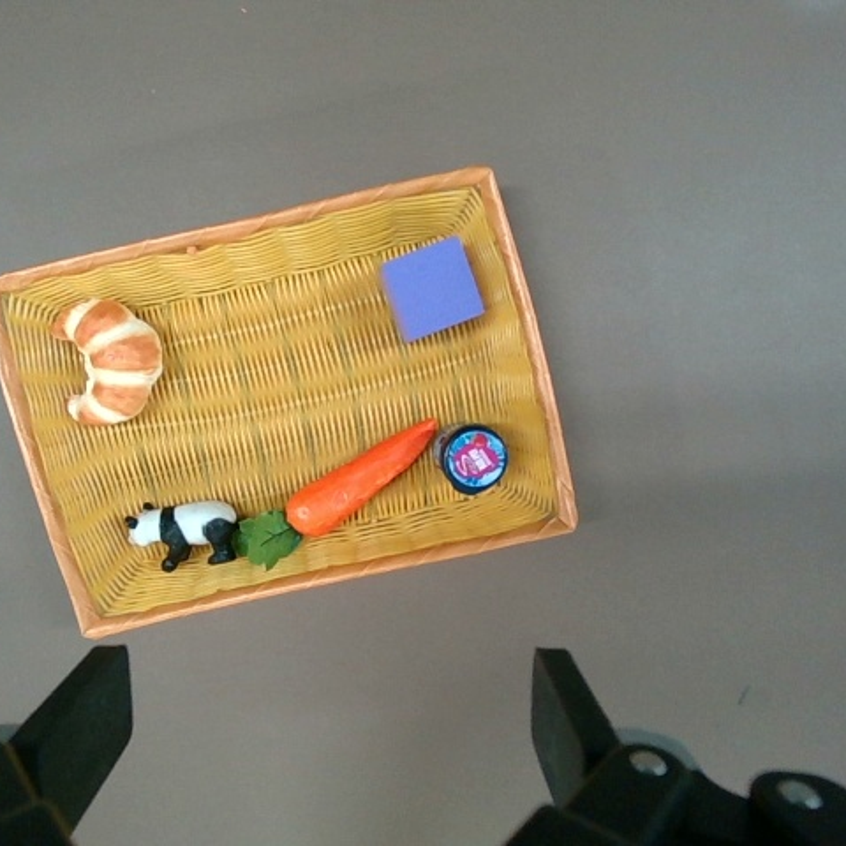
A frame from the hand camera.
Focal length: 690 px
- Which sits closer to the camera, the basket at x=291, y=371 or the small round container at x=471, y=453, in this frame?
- The small round container.
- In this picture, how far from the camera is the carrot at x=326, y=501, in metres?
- About 0.54 m.
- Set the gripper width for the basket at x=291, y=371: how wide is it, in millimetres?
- About 279 mm.
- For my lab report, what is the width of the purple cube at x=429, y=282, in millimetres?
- About 62 mm.
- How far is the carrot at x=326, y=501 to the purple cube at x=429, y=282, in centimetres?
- About 19 cm.
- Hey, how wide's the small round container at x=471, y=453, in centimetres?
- About 5 cm.
